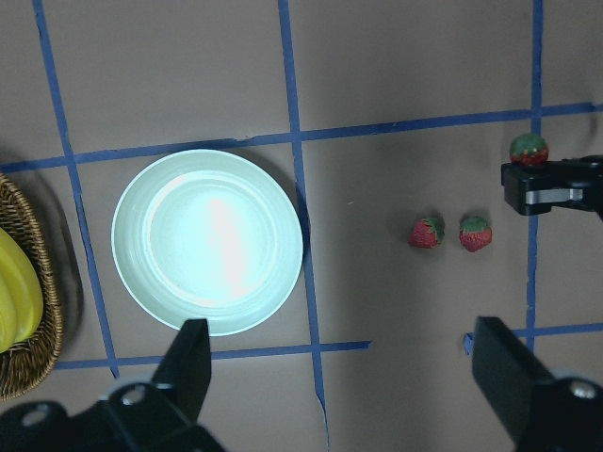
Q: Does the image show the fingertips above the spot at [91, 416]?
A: Yes.
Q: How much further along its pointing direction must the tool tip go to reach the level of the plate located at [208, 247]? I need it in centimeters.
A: The plate located at [208, 247]: 30.0 centimeters.
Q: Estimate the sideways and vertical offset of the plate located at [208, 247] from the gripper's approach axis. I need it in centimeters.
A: Move 12.4 centimeters to the left and 4.9 centimeters down.
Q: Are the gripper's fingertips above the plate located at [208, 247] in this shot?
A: No.
